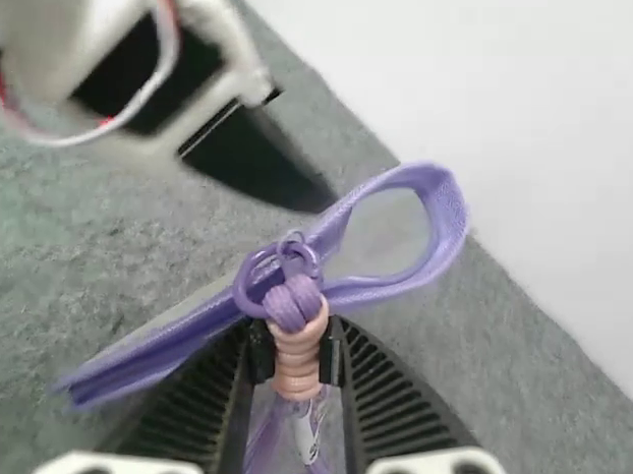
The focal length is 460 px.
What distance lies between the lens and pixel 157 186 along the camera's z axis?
0.38 m

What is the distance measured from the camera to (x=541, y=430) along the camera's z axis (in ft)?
1.35

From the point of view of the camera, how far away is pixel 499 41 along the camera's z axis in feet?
1.38

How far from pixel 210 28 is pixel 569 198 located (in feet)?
1.40

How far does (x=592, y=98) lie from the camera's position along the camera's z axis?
1.286 ft

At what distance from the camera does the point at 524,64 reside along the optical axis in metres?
0.42

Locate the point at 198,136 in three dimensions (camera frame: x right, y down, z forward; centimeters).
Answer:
(-3.1, -2.7, 12.2)

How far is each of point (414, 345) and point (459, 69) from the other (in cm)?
27.4

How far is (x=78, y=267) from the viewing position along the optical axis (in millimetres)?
321

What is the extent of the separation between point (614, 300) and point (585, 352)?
76 millimetres

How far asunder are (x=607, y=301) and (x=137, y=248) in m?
0.45

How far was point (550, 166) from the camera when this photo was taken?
1.439 ft

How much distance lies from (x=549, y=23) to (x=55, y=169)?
419 mm

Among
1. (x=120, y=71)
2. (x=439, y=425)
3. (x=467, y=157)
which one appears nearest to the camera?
(x=439, y=425)

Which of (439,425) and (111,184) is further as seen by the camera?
(111,184)

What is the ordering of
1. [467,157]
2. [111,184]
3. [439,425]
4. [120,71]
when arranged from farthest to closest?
[467,157] → [111,184] → [120,71] → [439,425]

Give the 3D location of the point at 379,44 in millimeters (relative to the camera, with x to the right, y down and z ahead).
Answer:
(68, -211, 500)

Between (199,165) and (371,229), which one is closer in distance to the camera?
(199,165)

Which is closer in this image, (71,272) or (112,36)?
(112,36)

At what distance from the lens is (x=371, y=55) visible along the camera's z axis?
51.2 cm

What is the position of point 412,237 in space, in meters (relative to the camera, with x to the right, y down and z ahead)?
(0.101, 0.001, 0.481)

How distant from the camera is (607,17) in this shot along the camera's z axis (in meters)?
0.36

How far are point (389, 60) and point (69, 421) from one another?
439 millimetres
